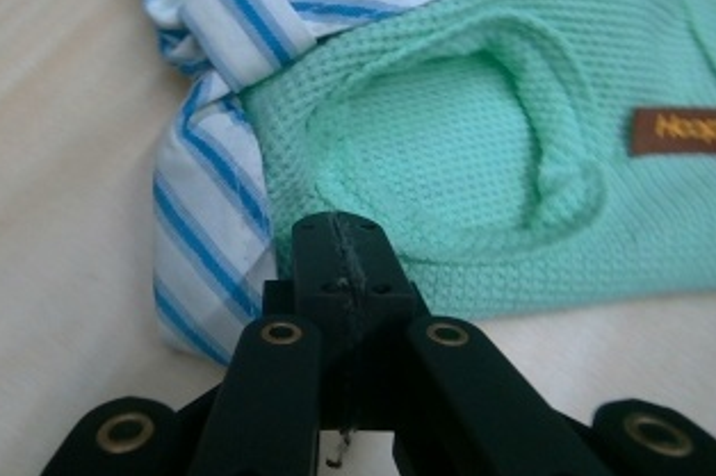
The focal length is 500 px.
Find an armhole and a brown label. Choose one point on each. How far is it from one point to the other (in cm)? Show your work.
Armhole: pixel (445, 165), depth ~ 11.5 cm
Brown label: pixel (701, 130), depth ~ 13.0 cm
Offset across the image ~ 7.3 cm
Depth offset = 13.0 - 11.5 = 1.5 cm
Total distance = sqrt(offset across the image**2 + depth offset**2) = sqrt(7.3**2 + 1.5**2) = 7.5 cm
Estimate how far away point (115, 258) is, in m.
0.114
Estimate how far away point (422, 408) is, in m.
0.069
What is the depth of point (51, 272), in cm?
11.2
